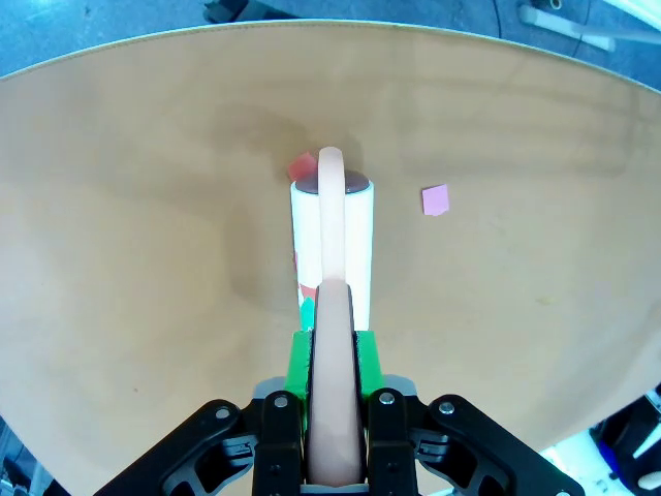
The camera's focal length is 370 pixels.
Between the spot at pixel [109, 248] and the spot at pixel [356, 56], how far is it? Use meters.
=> Around 0.192m.
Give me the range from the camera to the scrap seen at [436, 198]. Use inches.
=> That's 9.7in.
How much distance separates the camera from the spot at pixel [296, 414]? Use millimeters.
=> About 100mm from the camera.
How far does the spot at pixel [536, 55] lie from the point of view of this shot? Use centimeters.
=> Estimated at 20.9cm.
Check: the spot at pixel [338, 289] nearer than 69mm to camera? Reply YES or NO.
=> NO
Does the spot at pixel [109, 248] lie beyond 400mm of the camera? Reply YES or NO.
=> NO
